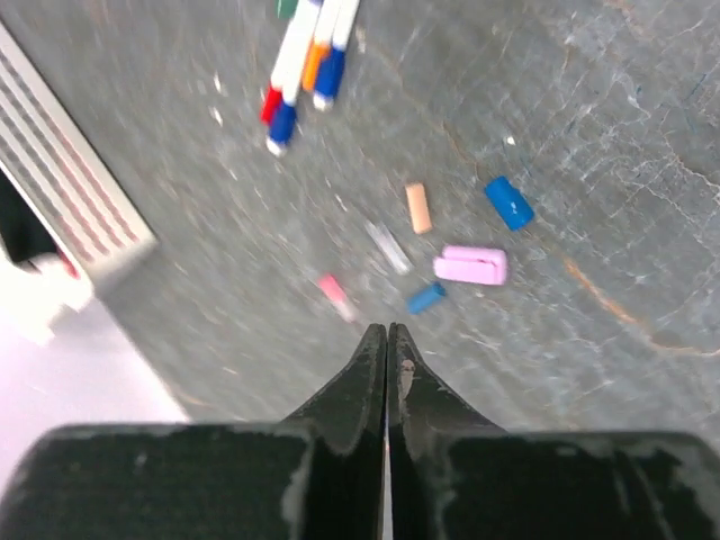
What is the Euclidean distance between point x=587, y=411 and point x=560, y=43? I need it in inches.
about 9.3in
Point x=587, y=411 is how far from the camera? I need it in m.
about 0.324m
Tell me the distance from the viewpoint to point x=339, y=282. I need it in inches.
about 15.5in
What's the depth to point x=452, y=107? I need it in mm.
about 280mm
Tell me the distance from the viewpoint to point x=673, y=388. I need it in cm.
about 28.4cm
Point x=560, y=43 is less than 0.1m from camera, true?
no
